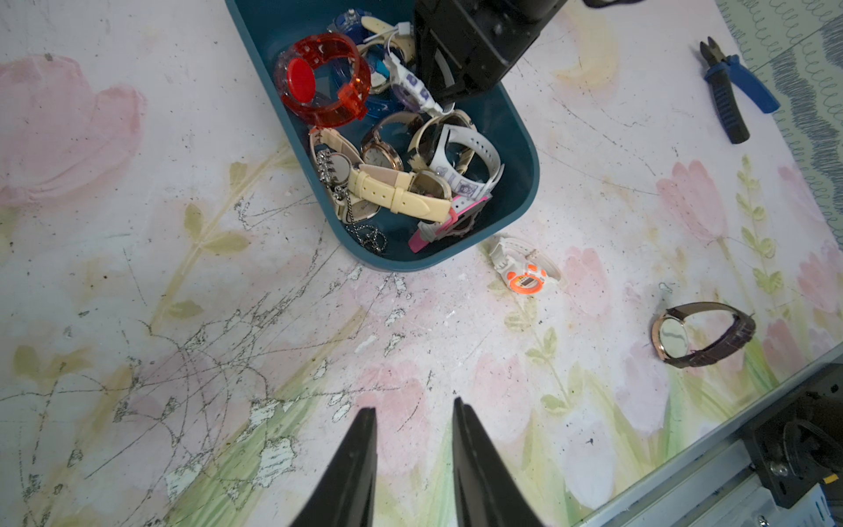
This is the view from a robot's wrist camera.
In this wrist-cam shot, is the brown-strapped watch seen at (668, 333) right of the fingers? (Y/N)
Y
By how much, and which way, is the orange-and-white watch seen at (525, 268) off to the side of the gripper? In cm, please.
9.1 cm to the right
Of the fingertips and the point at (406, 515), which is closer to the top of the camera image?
the fingertips
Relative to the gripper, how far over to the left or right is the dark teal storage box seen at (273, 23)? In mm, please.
115 mm to the left
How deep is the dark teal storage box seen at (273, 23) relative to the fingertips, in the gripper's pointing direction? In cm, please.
23.3 cm
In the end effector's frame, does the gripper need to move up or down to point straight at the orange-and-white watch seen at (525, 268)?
down
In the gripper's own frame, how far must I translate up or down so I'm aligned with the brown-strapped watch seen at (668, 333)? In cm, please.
11.7 cm down
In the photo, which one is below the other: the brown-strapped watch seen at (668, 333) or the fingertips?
the fingertips
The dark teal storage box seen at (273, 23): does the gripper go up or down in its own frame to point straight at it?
up
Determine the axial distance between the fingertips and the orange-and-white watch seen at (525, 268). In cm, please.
15.1 cm
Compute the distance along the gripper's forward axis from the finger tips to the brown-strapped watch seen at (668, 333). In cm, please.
17.6 cm
